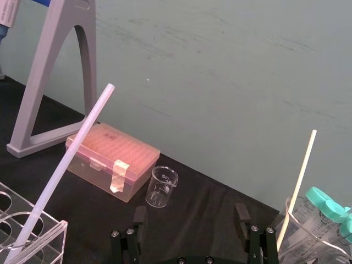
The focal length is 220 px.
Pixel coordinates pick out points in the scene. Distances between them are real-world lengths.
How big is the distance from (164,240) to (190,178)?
14.6cm

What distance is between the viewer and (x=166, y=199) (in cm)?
31.5

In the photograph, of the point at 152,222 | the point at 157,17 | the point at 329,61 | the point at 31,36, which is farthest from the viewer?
the point at 31,36

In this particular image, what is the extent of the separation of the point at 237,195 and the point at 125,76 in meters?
0.53

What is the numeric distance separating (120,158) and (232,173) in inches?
19.50

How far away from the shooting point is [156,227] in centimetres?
28.5

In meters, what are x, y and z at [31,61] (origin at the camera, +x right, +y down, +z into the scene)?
(-0.550, -0.280, 0.808)

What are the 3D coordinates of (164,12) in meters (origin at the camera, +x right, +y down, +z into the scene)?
(-0.039, -0.356, 0.618)

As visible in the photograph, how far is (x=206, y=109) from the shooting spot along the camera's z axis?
671 mm

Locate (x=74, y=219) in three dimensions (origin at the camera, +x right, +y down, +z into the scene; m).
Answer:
(-0.123, 0.101, 0.256)

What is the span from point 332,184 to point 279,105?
0.935ft

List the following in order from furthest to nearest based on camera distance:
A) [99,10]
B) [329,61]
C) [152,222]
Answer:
[99,10]
[329,61]
[152,222]

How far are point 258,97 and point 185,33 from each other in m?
0.28

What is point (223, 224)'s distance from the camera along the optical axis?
32.9 cm

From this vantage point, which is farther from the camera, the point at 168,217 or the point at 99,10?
the point at 99,10

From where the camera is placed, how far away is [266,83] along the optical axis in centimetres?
59.6

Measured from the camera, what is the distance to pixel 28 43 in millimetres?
789

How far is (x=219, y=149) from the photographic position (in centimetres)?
70.1

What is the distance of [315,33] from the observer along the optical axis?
527 mm

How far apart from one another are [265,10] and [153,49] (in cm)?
32.3

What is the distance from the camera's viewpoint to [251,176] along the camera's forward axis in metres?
0.70

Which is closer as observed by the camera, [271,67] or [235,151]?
[271,67]
